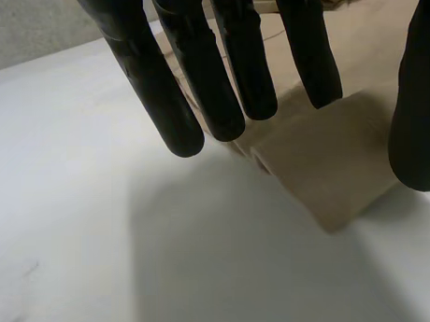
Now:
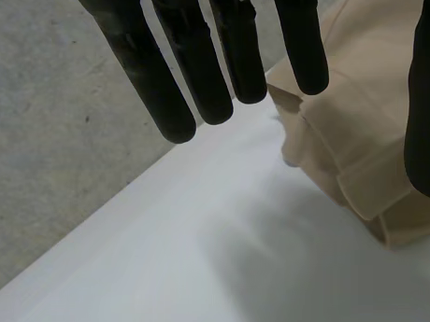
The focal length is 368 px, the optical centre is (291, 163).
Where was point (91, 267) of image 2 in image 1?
[72, 67]
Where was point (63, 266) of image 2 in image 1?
[51, 65]
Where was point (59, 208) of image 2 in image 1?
[61, 27]
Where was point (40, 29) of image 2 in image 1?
out of view
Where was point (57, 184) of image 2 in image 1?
[65, 6]
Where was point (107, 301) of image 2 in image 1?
[76, 82]
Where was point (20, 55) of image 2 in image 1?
out of view
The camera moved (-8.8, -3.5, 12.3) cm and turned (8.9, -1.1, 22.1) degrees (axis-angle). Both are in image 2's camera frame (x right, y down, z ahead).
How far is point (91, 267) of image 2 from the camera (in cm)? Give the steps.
Same point in image 1: (72, 67)
Lens distortion: small
Corrected for the turn = (72, 67) rotated by (-8.9, 1.1, -22.1) degrees = (75, 211)
Disparity in y = 211 - 267 = -56 px
Pixels from centre = 211 - 163 = 48 px
Depth = (focal length × move down - pixels from centre × move ahead) / disparity = (368 × (-3.5) - 48 × 12.3) / (-56) = (-1288 - 590.4) / (-56) = -1878.4 / (-56) = 33.5 cm
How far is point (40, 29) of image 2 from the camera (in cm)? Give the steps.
Same point in image 1: out of view, so can't triangulate
Estimated depth ≈ 44.1 cm
